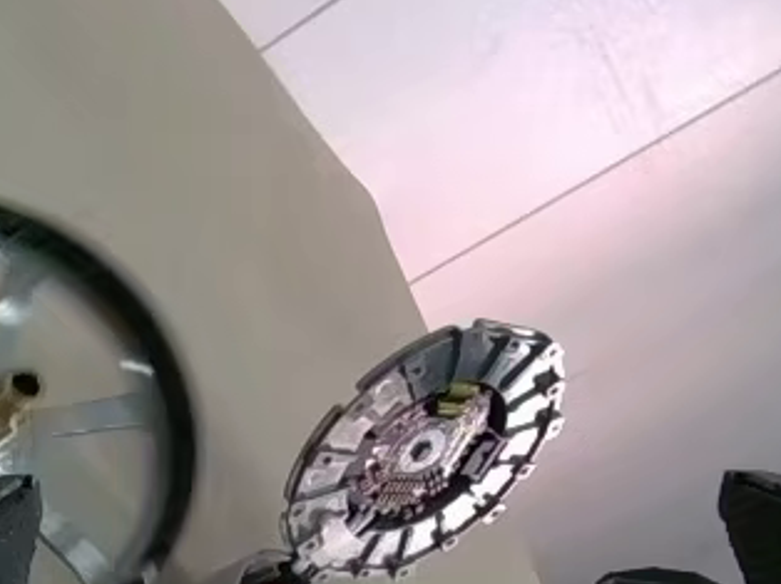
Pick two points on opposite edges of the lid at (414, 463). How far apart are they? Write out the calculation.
Actual size ≈ 9.1 cm
Edges: (303, 575), (542, 336)
Size in the image = √((542 − 303)² + (575 − 336)²) = 338 px
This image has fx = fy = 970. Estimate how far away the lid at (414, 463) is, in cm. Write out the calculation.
Depth = focal length × actual size / size in the image = 970 × 9.1 / 338 = 26.1 cm
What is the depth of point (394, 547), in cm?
28.2
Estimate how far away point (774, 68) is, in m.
0.87
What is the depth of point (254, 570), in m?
0.25
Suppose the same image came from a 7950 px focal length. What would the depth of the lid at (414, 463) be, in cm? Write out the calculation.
Depth = focal length × actual size / size in the image = 7950 × 9.1 / 338 = 214.0 cm
